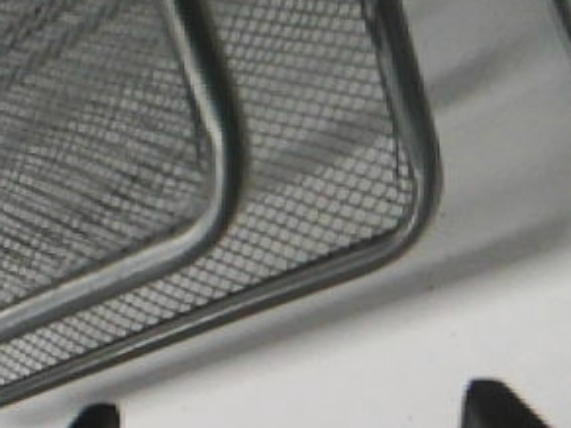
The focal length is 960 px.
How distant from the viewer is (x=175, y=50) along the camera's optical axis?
0.13 m

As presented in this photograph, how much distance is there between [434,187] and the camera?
18.8cm

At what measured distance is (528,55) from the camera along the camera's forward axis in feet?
0.76

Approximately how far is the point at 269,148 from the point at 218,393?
0.07m

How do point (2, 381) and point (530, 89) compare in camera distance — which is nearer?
point (530, 89)

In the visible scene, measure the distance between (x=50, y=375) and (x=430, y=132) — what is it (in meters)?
0.14

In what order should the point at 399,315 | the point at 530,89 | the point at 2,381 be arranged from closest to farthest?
1. the point at 530,89
2. the point at 399,315
3. the point at 2,381

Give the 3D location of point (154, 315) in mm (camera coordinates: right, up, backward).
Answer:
(-35, -27, -255)

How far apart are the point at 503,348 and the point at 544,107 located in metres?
0.06

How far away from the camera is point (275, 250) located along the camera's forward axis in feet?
0.82

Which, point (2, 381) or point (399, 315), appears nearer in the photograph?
point (399, 315)

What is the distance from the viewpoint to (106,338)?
26.5 centimetres

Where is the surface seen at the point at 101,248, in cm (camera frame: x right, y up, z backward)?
(-3.4, -0.6, -17.6)

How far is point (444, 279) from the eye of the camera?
0.798 ft

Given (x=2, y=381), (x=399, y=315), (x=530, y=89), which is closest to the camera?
(x=530, y=89)

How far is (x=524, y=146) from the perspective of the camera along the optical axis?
0.23 m

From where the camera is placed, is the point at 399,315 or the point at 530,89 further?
the point at 399,315

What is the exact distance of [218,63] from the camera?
13.5 cm

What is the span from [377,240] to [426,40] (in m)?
0.07

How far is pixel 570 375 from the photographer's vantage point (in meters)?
0.22

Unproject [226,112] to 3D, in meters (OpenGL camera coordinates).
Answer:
(-0.008, 0.014, -0.137)
